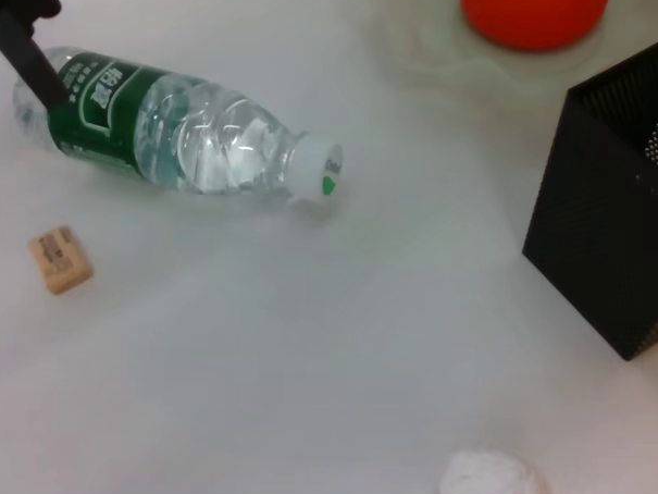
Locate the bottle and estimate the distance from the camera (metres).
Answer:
(178,123), 0.330 metres

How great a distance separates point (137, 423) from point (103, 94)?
0.164 meters

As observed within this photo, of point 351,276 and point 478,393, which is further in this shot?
point 351,276

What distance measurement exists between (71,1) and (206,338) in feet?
0.975

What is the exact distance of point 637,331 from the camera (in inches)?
10.78

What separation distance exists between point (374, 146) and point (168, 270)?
13.5cm

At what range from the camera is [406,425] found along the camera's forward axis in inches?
11.45

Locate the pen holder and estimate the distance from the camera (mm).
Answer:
(623, 204), 238 mm

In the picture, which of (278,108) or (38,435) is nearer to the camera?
(38,435)

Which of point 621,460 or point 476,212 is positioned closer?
point 621,460

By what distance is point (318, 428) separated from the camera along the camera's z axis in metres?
0.295

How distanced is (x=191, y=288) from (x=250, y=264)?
32 millimetres

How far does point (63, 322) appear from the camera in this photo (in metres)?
0.337

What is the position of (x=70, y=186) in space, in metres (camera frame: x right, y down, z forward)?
(-0.150, -0.035, 0.386)

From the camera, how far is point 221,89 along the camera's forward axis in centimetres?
33.9

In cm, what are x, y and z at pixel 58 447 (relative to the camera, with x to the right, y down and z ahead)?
(-12.2, 9.1, 30.2)

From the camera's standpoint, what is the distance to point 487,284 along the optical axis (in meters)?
0.323

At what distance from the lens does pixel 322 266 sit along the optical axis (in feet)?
1.114

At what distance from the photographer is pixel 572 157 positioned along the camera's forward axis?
0.821 ft
